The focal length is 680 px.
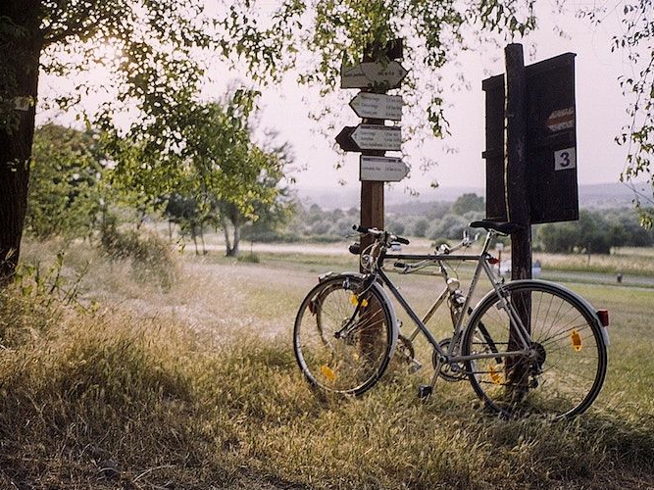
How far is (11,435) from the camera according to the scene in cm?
382

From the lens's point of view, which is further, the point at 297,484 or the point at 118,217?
the point at 118,217

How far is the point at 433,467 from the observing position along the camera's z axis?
3613 millimetres

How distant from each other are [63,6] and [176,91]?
1168mm

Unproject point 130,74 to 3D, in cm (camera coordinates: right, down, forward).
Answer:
(-180, -156, 622)

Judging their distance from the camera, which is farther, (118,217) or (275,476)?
(118,217)

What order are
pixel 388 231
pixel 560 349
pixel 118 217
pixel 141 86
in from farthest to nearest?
pixel 118 217 → pixel 141 86 → pixel 388 231 → pixel 560 349

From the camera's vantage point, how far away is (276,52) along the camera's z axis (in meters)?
5.94

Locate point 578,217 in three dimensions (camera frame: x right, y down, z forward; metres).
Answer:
(1.71, -0.19, 4.63)

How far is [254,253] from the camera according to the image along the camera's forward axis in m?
16.1

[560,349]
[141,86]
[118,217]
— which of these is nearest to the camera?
[560,349]

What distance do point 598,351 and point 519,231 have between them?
1.10 m

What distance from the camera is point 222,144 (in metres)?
6.22

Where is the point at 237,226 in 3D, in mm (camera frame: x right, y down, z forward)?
(-2536, -515, 19241)

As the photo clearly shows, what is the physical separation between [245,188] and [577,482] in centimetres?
419

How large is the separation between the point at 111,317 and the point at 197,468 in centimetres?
269

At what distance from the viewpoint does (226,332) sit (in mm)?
6672

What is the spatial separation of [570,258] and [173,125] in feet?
14.4

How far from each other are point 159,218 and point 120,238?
0.86 meters

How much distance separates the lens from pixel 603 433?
162 inches

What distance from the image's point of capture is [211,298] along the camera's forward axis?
33.4 feet

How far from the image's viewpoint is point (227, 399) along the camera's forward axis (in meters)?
4.63
